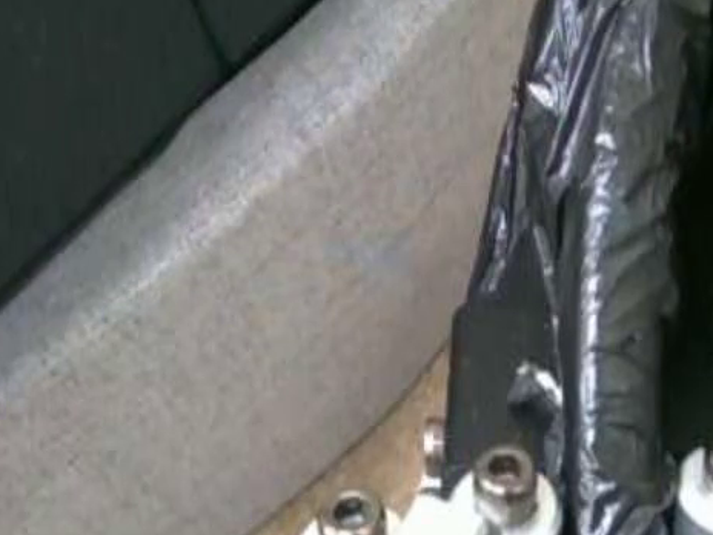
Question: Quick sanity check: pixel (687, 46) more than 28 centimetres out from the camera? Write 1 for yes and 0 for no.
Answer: 0

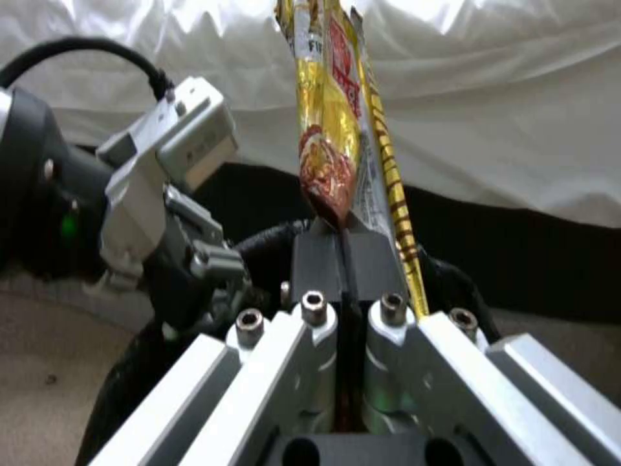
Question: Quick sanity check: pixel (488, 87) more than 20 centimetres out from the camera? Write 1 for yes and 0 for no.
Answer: 1

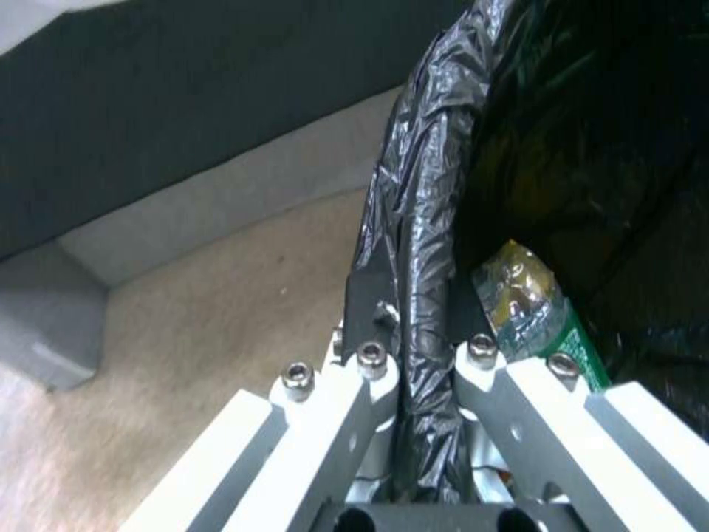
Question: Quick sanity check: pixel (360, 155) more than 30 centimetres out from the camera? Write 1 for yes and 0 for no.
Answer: 1

